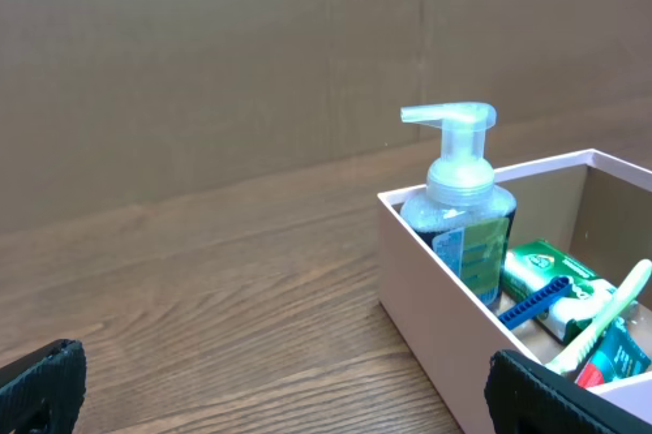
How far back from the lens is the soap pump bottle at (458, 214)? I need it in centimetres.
27.9 cm
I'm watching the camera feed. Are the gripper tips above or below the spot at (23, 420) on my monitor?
above
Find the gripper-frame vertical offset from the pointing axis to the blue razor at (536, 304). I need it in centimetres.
11.4 cm down
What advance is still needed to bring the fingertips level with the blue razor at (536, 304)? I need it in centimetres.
16.8 cm
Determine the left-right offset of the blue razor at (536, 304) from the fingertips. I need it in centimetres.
17.8 cm to the right
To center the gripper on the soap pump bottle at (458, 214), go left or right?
right
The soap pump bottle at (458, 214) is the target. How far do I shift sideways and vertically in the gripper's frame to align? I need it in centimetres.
11.5 cm to the right and 5.0 cm down
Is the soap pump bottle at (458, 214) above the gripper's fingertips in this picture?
yes
